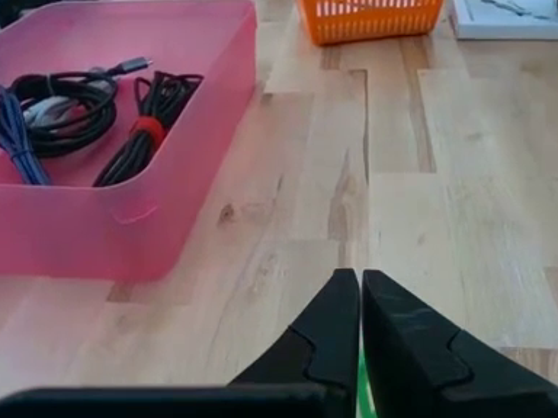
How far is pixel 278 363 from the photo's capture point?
65 millimetres

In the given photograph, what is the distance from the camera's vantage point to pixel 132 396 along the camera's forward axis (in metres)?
0.036

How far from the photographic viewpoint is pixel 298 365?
64 mm

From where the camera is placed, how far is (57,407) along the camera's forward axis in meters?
0.036
